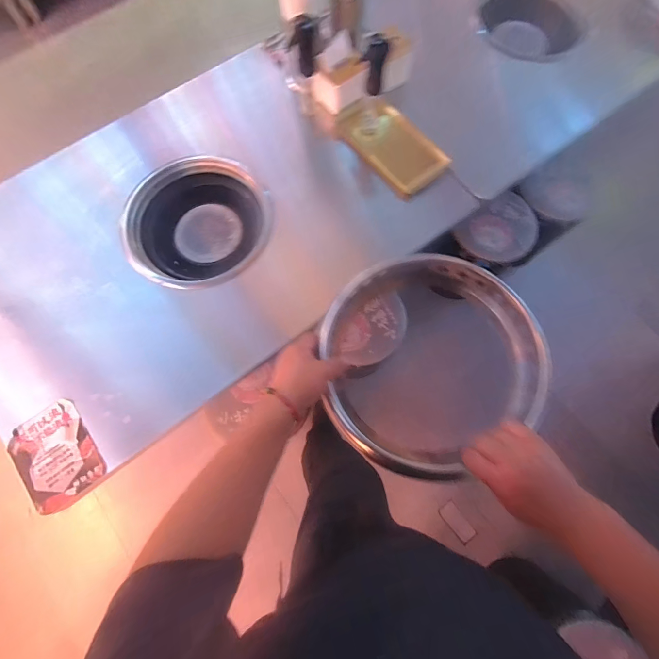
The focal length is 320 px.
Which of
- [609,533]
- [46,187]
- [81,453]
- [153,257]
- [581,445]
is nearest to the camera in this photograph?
[609,533]

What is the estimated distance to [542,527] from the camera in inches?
14.47

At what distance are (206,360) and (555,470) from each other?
253.6cm

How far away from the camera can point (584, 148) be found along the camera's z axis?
130.7 centimetres

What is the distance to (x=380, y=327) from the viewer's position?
107.8cm

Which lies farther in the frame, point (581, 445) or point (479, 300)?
point (581, 445)

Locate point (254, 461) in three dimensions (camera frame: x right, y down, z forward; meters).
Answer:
(-0.093, 0.163, 0.393)

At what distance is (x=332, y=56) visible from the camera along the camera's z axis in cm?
79.1

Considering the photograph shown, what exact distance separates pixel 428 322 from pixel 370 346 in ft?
0.976

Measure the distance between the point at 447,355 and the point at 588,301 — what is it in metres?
1.294

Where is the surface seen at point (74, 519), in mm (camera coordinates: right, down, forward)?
(-991, 738, 1236)

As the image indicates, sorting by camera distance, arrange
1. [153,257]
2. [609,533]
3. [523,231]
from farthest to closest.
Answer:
[523,231]
[153,257]
[609,533]

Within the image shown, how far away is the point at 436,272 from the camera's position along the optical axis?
0.534 metres

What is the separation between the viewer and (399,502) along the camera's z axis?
128.4 centimetres

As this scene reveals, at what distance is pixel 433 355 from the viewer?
125.1 centimetres

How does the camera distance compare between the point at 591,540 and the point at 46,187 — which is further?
the point at 46,187

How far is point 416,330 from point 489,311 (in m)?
0.729

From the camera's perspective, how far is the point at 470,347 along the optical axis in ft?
3.905

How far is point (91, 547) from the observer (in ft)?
4.018

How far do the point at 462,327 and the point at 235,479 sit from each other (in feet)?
3.382

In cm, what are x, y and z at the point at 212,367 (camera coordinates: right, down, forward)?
(-95.9, 31.2, 260.4)

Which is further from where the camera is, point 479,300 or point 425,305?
point 425,305

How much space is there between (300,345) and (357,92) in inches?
26.49
